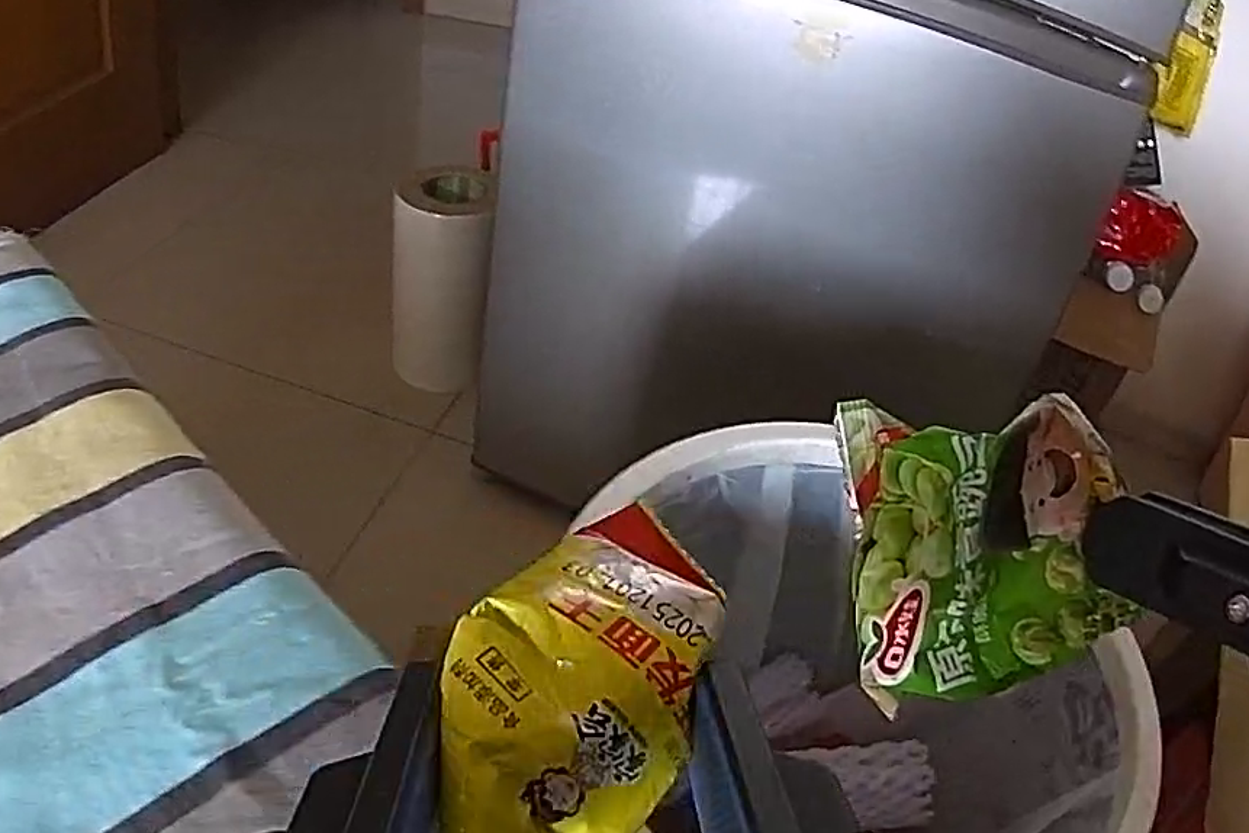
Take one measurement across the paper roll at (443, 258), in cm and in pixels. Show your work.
Real span ≈ 27.1 cm
Edge pixels: (441, 392), (445, 167)
Span in the image = √((445 − 441)² + (392 − 167)²) = 225 px
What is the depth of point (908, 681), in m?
0.16
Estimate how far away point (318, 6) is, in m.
2.32
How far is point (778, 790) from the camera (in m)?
0.09
